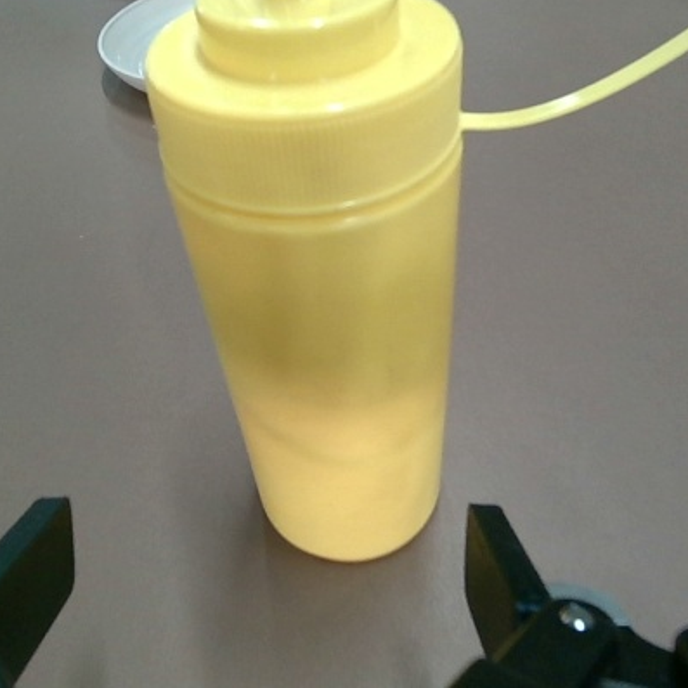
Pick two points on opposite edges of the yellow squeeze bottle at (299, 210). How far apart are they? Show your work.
Real size ≈ 5.6 cm
Edges: (183, 234), (460, 179)
Size in pixels = √((460 − 183)² + (234 − 179)²) = 282 px
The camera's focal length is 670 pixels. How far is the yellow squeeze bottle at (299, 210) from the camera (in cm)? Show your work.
Depth = focal length × real size / size in pixels = 670 × 5.6 / 282 = 13.3 cm
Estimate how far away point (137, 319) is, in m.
0.306
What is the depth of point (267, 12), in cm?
11.1
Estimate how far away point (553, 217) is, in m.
0.330
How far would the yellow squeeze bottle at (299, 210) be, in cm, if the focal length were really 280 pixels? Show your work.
Depth = focal length × real size / size in pixels = 280 × 5.6 / 282 = 5.6 cm
